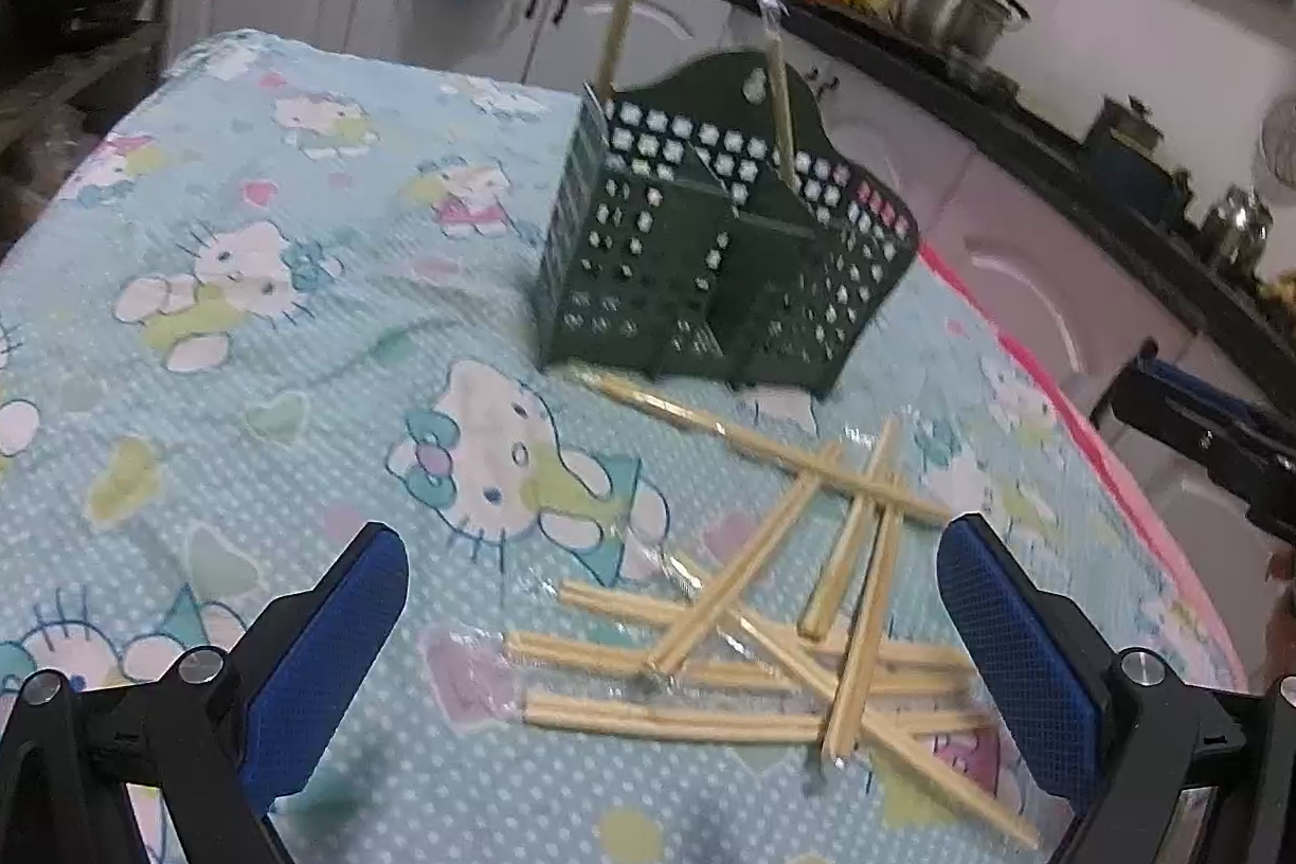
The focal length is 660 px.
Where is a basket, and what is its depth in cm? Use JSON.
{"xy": [684, 261], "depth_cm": 29.6}
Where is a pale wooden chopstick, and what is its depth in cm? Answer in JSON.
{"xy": [719, 595], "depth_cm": 22.7}
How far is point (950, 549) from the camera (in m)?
0.109
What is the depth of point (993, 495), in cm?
35.8
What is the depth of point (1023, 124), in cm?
115.2
